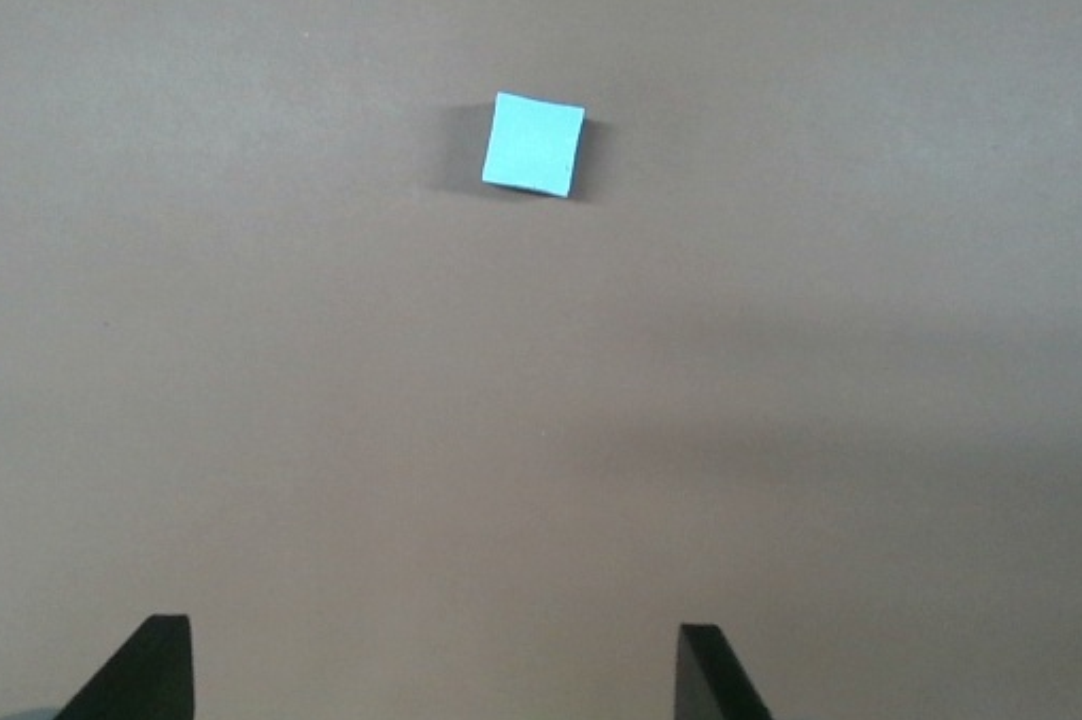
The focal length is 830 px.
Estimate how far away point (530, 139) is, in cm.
54.9
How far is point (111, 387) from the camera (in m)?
0.65
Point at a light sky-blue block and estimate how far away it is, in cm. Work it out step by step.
Pixel: (534, 136)
Edges: (525, 188), (540, 102)
Apparent size = √((540 − 525)² + (188 − 102)²) = 87 px
Actual size ≈ 5.7 cm
Distance from the camera = focal length × actual size / apparent size = 830 × 5.7 / 87 = 54.4 cm
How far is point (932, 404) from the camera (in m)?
0.64
